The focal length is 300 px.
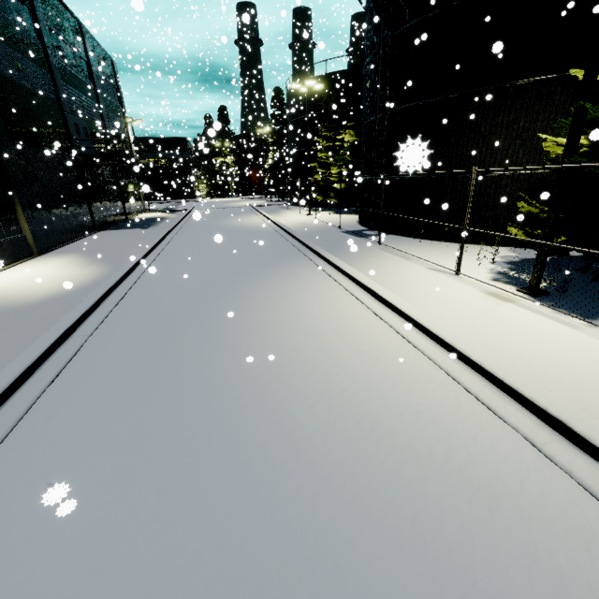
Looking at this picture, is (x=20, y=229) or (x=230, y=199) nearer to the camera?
(x=20, y=229)

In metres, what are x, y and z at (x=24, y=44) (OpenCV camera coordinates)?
(-14.70, -13.65, 16.03)

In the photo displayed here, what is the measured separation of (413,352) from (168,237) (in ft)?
57.0

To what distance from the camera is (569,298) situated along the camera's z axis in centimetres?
751

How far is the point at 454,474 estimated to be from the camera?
3.33 meters

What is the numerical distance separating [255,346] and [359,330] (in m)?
2.28

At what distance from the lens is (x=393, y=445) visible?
3.70m

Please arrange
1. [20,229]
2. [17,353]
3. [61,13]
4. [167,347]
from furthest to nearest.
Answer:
[61,13]
[20,229]
[17,353]
[167,347]

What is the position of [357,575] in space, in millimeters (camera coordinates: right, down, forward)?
(485, 2321, 2521)

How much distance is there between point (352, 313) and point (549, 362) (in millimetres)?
3822

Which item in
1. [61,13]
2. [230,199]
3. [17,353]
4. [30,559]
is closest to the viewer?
[30,559]

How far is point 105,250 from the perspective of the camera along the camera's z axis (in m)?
16.0

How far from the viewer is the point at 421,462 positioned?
349 centimetres

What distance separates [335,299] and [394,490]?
546cm

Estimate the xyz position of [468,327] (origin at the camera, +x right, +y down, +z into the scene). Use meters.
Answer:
(3.93, 0.64, 6.97)

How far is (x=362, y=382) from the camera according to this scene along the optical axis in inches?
193

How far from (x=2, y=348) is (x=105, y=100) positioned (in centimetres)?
3037

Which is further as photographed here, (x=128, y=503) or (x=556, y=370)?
(x=556, y=370)

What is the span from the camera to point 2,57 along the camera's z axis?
14.1m

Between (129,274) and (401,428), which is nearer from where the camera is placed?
(401,428)

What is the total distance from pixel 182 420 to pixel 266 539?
6.66 ft

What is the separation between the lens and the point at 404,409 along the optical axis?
14.1ft

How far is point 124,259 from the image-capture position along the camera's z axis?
14.7 m
